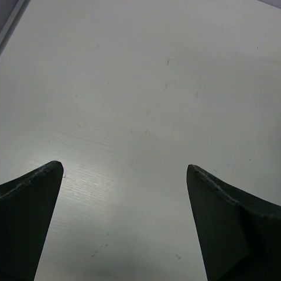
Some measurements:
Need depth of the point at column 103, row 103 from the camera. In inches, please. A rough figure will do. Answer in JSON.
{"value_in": 16}
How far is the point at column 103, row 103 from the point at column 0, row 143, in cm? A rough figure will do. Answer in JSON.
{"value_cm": 18}
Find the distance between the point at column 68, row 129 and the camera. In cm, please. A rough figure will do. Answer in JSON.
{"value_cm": 38}
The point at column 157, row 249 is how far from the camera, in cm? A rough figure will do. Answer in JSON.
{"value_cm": 36}
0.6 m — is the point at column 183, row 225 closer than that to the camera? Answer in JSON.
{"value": true}
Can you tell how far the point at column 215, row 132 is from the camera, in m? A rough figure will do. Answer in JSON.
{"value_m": 0.44}
